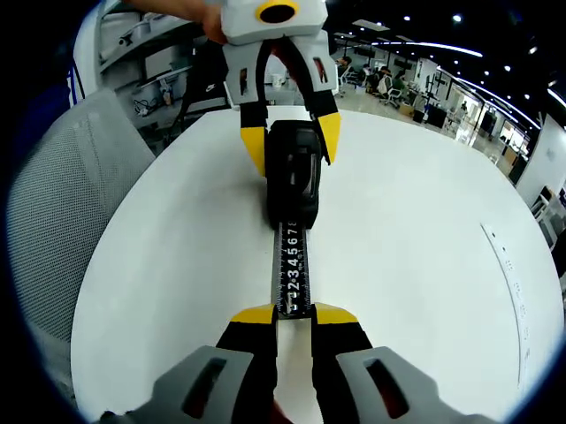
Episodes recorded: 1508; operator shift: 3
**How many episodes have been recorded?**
1508 episodes

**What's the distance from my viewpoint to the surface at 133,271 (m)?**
about 0.136 m

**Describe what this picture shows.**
Two grippers with yellow-tipped jaws, one at the top and one at the bottom, are at either end of a black tape measure with its numbered strip pulled out, over a white table in a large room.

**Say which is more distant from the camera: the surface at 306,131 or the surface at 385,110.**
the surface at 385,110

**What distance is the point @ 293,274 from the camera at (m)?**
about 0.133 m

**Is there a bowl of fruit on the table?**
No, there isn't.

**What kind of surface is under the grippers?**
A white tabletop

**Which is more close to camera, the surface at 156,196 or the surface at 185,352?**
the surface at 185,352

